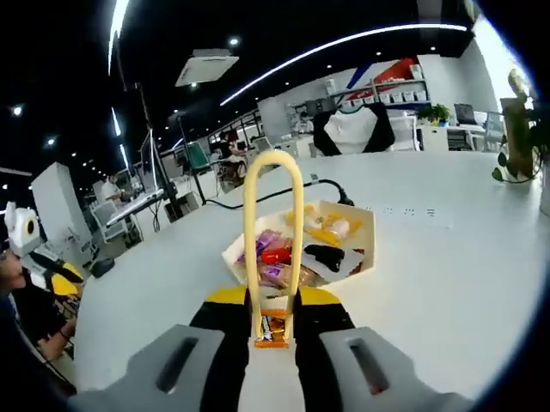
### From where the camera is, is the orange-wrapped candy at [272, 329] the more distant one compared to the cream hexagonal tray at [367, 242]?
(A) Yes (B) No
B

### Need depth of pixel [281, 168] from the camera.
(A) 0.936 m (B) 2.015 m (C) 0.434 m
A

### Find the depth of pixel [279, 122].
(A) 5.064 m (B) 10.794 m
A

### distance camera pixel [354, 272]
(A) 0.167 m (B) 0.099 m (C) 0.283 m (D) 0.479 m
A

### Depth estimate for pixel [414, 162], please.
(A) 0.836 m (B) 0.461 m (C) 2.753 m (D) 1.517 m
B

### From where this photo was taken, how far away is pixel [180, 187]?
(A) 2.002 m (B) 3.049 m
A

